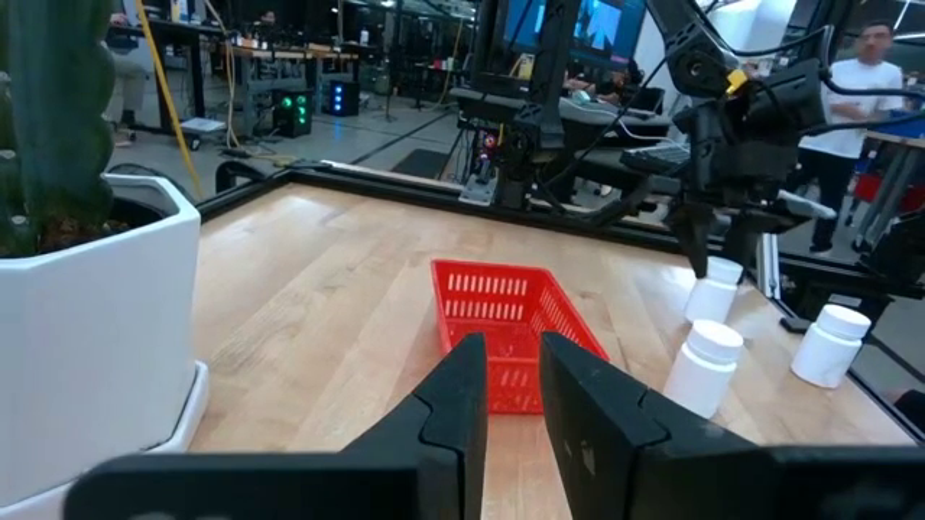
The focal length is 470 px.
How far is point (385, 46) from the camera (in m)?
4.159
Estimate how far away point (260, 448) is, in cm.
27.3
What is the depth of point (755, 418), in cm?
38.2
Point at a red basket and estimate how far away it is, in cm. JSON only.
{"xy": [506, 302], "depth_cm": 43.2}
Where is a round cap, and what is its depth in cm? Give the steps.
Location: (714, 341)
Edges: (690, 334), (740, 351)
Size in the image = √((740 - 690)² + (351 - 334)²) = 53 px
True size ≈ 3.7 cm
Distance = focal length × true size / size in the image = 470 × 3.7 / 53 = 32.8 cm
